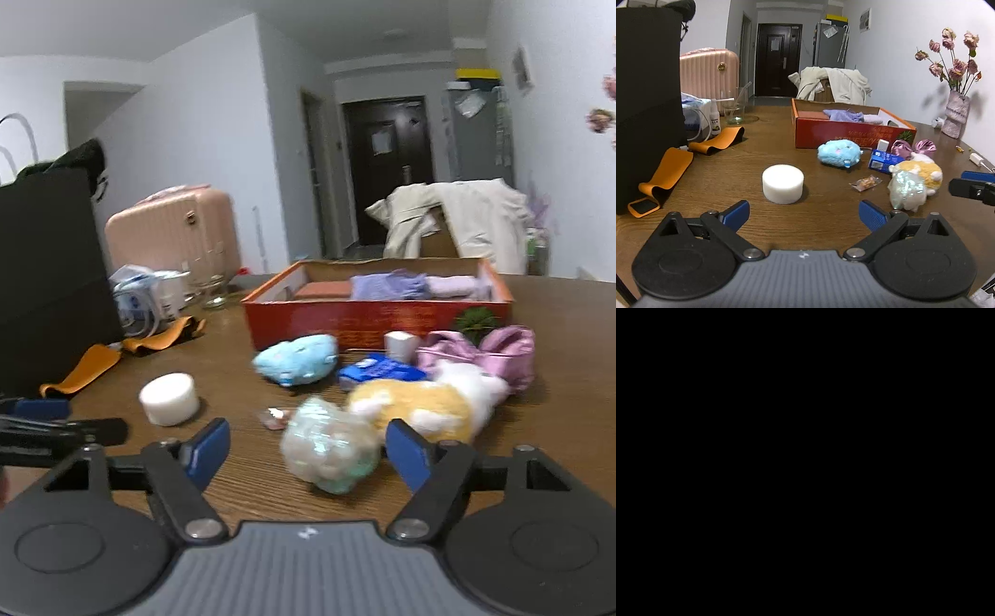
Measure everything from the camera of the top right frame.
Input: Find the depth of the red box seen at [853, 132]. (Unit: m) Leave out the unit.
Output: 0.388
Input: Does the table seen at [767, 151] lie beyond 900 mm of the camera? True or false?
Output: False
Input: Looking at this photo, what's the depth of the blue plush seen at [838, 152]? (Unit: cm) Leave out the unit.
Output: 32.5
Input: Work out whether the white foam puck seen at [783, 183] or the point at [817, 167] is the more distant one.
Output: point at [817, 167]
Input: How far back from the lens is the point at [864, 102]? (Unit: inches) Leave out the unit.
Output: 47.2
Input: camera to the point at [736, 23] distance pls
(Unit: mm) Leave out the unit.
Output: 2234
